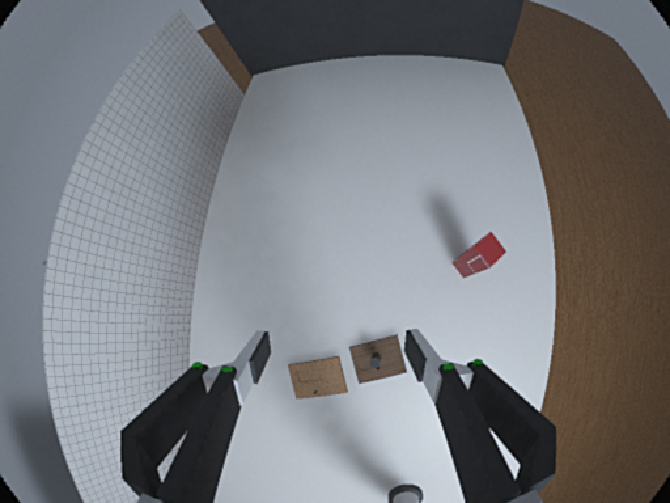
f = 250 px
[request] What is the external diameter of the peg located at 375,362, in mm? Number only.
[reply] 21
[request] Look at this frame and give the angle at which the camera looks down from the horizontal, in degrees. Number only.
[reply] 72
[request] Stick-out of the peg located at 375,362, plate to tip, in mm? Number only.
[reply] 56
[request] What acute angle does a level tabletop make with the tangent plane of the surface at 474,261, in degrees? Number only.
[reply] 90
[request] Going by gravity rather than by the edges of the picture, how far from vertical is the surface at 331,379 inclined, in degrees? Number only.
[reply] 90
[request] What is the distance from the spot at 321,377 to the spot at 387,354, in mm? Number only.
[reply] 159
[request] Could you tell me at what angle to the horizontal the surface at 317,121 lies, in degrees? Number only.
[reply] 0
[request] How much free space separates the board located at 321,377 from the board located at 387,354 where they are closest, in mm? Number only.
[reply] 28
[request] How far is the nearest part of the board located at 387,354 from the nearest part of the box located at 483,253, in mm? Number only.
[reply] 189
